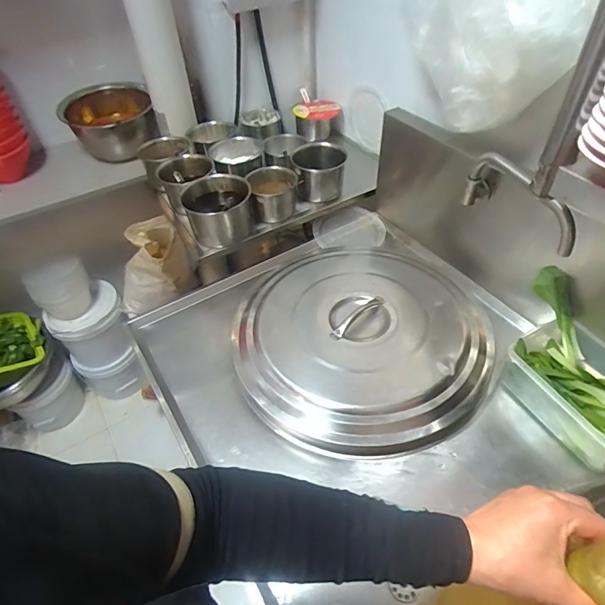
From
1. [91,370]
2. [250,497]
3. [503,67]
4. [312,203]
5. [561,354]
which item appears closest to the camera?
[250,497]

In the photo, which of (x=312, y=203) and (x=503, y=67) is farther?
(x=312, y=203)

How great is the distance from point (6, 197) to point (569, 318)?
47.13 inches

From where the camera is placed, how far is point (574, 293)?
0.729 metres

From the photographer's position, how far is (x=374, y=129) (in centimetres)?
122.6

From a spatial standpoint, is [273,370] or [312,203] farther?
[312,203]

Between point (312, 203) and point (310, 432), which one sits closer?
point (310, 432)

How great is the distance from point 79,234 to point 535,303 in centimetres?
128.4

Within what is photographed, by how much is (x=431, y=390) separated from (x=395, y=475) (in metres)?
0.140

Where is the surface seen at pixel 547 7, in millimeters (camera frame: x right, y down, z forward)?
(335, -403, 596)

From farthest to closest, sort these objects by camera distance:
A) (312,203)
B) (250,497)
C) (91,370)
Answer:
(91,370) → (312,203) → (250,497)

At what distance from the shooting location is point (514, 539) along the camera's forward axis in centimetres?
34.0

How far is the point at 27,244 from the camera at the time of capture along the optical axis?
133.6 cm

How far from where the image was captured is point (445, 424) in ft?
2.177

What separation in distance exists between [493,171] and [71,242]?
49.51 inches

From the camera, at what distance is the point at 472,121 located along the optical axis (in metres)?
0.751

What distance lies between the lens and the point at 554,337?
0.754m

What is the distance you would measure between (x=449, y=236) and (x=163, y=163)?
67.9 centimetres

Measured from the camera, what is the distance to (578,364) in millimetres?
725

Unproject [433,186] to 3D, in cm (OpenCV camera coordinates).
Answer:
(31.9, -28.2, 105.7)

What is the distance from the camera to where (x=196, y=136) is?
43.72 inches

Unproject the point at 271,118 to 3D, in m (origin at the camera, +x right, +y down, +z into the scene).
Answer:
(-0.088, -0.515, 1.225)

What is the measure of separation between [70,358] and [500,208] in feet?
4.398
